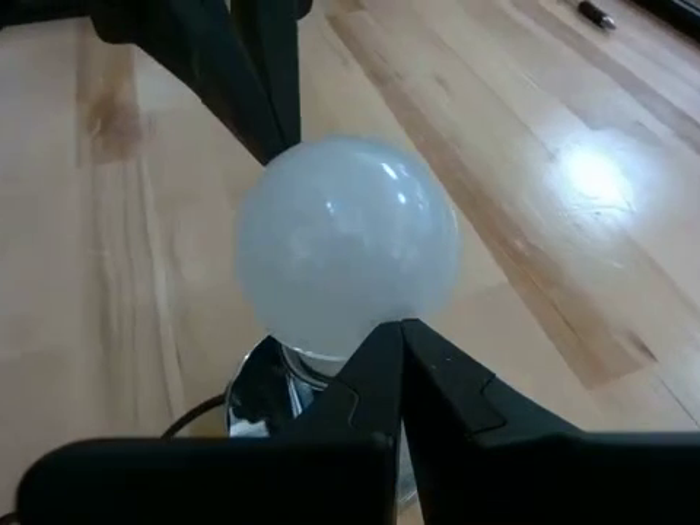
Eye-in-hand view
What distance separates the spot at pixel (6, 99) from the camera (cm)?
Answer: 37.5 cm.
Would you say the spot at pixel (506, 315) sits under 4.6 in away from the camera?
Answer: No.
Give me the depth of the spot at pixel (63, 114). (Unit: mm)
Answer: 365 mm.
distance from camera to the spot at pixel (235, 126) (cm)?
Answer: 13.1 cm.
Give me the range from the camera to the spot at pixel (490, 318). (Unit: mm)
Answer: 252 mm.
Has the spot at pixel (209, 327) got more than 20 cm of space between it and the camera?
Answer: Yes.
